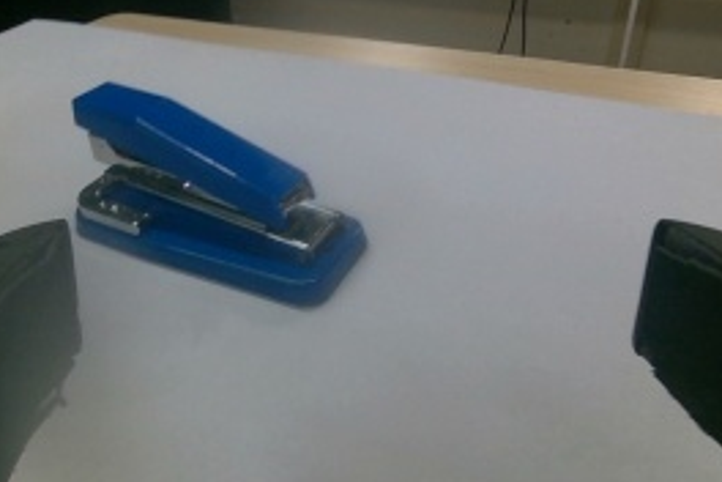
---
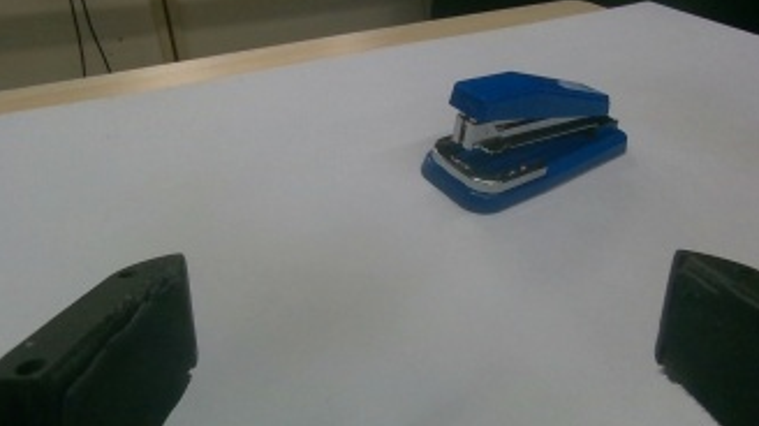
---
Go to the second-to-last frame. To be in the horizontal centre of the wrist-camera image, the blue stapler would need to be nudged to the right.
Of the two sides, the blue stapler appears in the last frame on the right.
